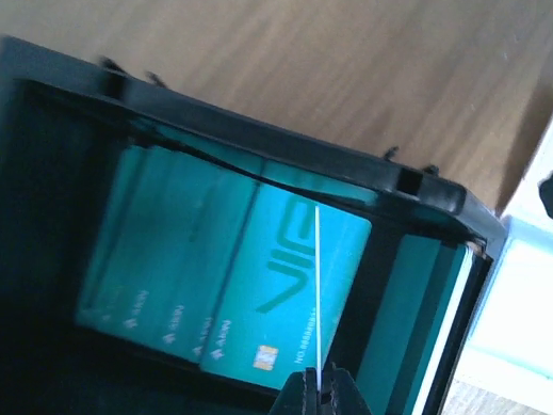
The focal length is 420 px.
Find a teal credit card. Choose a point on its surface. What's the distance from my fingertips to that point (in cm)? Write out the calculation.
Where the fingertips would meet: at (321, 396), depth ~ 9.5 cm
Teal credit card: at (261, 338), depth ~ 19.0 cm
Forward = object depth - fingertip depth = 19.0 - 9.5 = 9.5 cm
Right of the fingertips ~ -2.6 cm
Down from the fingertips ~ 0.8 cm
Distance = sqrt(forward**2 + right**2 + down**2) = sqrt(9.5**2 + (-2.6)**2 + 0.8**2) = 9.9 cm
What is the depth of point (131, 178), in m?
0.184
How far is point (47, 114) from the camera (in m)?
0.138
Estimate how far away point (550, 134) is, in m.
0.203
